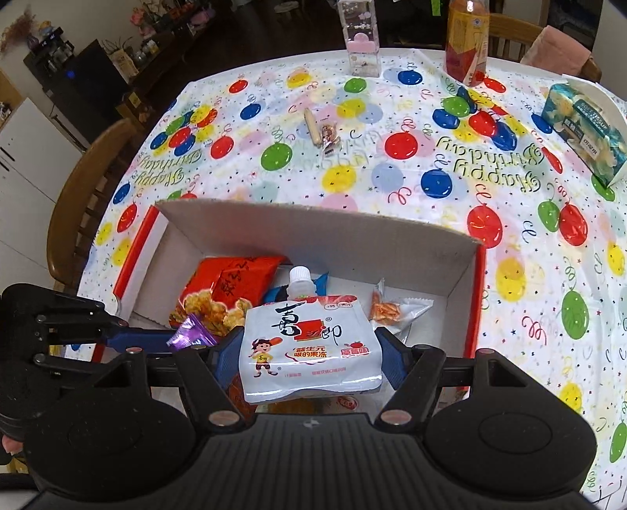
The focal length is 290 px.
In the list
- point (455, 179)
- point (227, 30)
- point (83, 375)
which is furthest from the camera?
point (227, 30)

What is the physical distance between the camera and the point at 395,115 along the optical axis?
36.5cm

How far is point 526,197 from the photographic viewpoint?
27.3cm

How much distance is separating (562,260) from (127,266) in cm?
43.6

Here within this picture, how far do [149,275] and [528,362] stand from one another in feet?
1.210

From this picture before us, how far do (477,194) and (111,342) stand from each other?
1.217 feet

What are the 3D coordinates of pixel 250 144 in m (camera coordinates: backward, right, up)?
(-0.399, -0.087, 0.171)

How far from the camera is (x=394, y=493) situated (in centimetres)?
3.5

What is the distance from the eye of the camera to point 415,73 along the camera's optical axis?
1.317 ft

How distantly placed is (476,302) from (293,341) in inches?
4.29

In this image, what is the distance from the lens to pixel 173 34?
2.038 meters

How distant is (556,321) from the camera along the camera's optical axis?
214mm

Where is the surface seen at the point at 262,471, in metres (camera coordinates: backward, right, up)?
(-0.041, -0.008, -0.036)

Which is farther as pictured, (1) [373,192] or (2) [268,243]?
(1) [373,192]

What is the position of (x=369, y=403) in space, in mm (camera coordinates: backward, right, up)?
(-212, 48, -114)

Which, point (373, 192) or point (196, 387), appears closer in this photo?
point (196, 387)

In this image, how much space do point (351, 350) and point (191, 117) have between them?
535 mm

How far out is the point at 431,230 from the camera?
0.174m

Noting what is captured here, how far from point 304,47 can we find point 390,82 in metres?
2.001

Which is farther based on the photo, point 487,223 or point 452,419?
point 487,223

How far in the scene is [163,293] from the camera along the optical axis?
0.886 ft

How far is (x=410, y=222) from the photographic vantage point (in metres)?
0.176

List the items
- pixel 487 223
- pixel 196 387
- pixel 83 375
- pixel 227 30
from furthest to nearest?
pixel 227 30 > pixel 487 223 > pixel 83 375 > pixel 196 387
